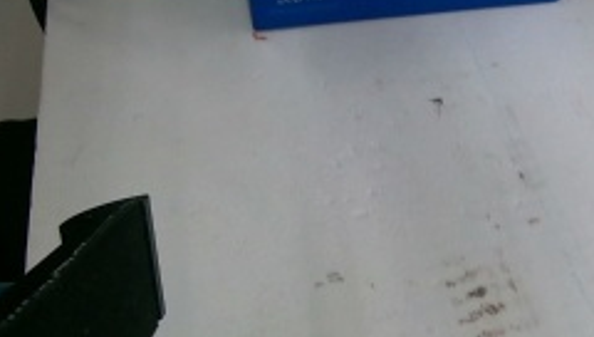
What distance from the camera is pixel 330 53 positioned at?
0.385m

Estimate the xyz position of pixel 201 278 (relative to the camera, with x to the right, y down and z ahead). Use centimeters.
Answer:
(-5.1, 6.0, 30.0)

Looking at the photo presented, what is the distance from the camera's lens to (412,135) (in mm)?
346

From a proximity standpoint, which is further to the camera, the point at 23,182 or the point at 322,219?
the point at 23,182

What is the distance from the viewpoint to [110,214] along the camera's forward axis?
0.286ft

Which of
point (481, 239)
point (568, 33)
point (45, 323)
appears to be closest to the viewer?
point (45, 323)

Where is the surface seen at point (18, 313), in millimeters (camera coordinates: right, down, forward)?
(-31, 17, 64)

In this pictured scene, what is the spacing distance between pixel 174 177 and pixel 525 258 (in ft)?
0.702

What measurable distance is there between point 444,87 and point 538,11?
0.382 ft

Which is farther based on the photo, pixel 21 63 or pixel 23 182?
pixel 21 63

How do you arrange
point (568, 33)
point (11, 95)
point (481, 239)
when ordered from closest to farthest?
point (481, 239)
point (568, 33)
point (11, 95)

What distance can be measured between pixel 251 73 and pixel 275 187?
3.61 inches

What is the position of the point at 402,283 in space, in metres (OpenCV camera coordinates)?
(0.059, 0.064, 0.294)

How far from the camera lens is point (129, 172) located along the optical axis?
0.336 m

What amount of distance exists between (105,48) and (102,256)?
0.339 meters

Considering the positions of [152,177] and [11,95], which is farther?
[11,95]

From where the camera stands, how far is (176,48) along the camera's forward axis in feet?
1.275

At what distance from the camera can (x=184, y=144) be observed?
13.64 inches

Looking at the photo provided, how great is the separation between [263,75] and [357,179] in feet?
0.336

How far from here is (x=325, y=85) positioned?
369 mm

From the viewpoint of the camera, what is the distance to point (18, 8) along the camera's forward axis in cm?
134.9

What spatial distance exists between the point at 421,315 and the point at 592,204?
0.438ft

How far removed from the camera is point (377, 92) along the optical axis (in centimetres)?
36.5
